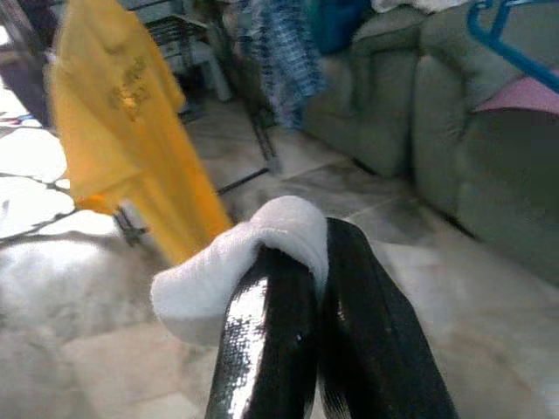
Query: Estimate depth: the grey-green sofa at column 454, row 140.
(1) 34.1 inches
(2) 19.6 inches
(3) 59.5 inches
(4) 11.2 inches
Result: 1
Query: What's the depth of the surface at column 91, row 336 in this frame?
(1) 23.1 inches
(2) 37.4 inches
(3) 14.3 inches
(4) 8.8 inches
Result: 2
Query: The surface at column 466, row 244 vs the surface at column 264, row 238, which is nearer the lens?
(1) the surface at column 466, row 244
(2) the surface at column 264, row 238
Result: 2
